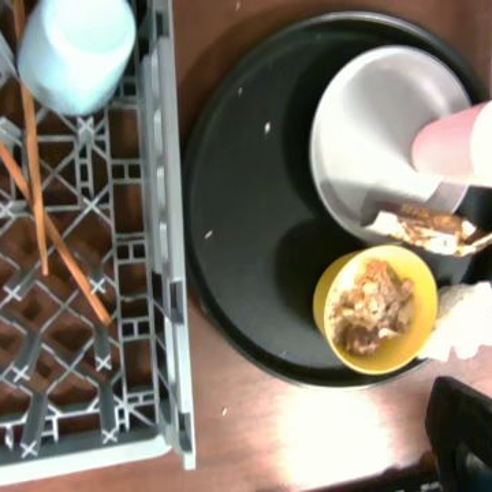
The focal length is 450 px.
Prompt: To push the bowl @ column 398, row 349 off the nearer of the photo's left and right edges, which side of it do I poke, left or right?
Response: left

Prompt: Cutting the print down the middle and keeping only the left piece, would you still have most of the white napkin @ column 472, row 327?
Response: no

